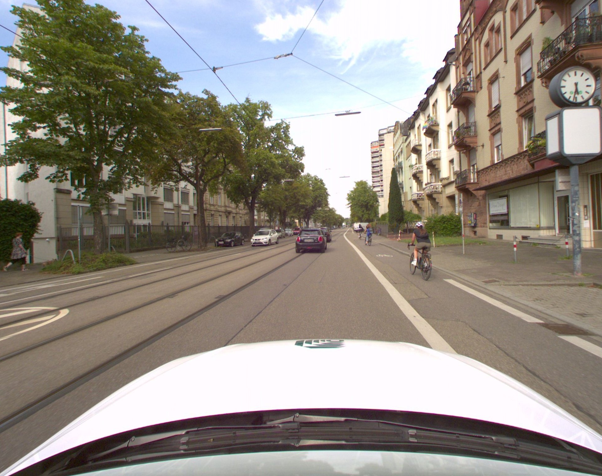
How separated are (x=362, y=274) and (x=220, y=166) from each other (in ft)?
84.5

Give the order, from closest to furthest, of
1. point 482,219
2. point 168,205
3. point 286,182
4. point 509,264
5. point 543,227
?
1. point 509,264
2. point 543,227
3. point 482,219
4. point 168,205
5. point 286,182

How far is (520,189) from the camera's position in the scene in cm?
1673

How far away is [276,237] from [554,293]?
934 inches

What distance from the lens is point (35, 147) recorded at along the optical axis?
1359cm

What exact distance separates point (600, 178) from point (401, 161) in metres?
43.4

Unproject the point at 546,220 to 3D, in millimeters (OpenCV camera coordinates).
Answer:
(12674, -890, 14862)

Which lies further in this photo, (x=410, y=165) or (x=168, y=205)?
(x=410, y=165)

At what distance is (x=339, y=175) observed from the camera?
4729cm

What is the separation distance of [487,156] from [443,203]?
9.63 meters

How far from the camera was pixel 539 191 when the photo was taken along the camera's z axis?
587 inches

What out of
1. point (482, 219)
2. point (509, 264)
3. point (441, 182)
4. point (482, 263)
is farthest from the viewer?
point (441, 182)

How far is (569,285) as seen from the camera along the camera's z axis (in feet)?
21.7

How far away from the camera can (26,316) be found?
5.85 meters

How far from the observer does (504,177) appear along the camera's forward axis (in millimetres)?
18300

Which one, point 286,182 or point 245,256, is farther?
point 286,182

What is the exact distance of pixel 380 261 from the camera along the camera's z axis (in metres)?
12.9

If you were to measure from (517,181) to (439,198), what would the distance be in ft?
44.2

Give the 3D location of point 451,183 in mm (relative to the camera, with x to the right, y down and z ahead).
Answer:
(14318, -5093, 27671)

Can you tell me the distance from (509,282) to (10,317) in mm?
10627

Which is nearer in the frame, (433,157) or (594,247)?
(594,247)

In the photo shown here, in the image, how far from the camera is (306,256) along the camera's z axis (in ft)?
50.1

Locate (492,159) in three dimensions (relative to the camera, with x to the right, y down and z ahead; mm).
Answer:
(13164, -5308, 19711)
